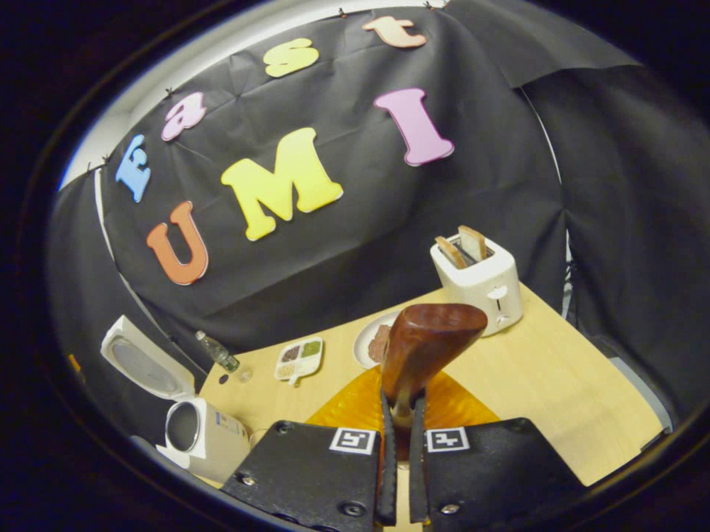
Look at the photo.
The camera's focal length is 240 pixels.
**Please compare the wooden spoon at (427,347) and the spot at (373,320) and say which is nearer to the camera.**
wooden spoon at (427,347)

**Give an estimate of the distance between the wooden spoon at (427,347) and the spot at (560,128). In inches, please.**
35.9

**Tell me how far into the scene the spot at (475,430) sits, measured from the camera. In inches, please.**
2.2

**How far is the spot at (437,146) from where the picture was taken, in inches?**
24.6

